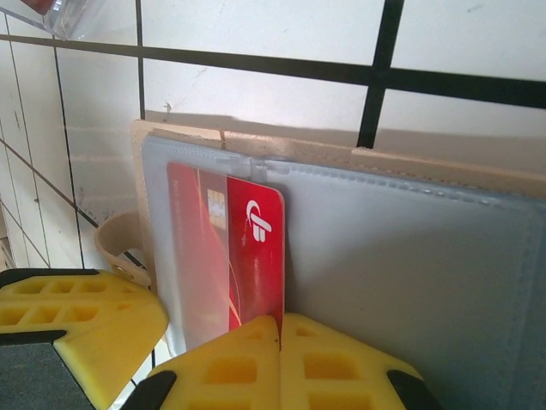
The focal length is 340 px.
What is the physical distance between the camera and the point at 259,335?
79 mm

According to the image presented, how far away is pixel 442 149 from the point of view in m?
0.063

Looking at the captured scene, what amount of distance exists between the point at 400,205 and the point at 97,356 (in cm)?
11.4

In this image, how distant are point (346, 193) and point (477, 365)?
40 millimetres

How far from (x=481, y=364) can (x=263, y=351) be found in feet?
0.135

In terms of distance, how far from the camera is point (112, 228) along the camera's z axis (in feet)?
0.501

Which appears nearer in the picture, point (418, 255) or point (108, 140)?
point (418, 255)

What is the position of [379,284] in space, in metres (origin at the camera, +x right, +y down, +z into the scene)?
(0.022, 0.017, 0.071)

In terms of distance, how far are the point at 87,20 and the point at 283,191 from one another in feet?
0.457

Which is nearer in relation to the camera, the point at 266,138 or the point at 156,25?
the point at 266,138

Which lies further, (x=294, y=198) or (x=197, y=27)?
(x=197, y=27)

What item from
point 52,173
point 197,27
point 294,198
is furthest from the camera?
point 52,173

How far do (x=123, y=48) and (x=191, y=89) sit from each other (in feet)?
0.162

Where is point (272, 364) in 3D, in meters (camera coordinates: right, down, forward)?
(0.000, 0.031, 0.066)

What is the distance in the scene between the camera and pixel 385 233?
0.066m

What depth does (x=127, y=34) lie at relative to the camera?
13.2 centimetres

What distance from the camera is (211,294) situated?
0.110 m

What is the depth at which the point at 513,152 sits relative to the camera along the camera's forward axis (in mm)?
55

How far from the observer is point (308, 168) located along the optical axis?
77 millimetres

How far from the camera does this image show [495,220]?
0.175ft

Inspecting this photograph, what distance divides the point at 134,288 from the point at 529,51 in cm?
14.8

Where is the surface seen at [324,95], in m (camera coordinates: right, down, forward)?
(0.012, -0.025, 0.078)

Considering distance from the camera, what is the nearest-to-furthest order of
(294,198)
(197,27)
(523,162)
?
1. (523,162)
2. (294,198)
3. (197,27)
